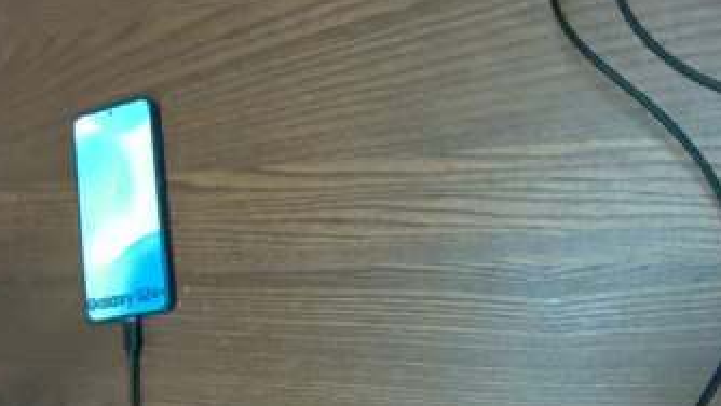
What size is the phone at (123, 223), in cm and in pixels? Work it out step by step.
Physical size: about 15.6 cm
Opposite edges: (113, 106), (131, 315)
Size in the image = sqrt((131 - 113)^2 + (315 - 106)^2) = 210 px
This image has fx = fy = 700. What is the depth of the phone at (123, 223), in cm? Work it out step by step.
Distance from the camera = focal length * physical size / size in the image = 700 * 15.6 / 210 = 52.0 cm
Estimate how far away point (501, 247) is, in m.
0.425
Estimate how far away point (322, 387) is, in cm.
45.5
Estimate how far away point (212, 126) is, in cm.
50.0
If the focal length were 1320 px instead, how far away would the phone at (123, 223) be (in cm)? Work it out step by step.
Distance from the camera = focal length * physical size / size in the image = 1320 * 15.6 / 210 = 98.1 cm
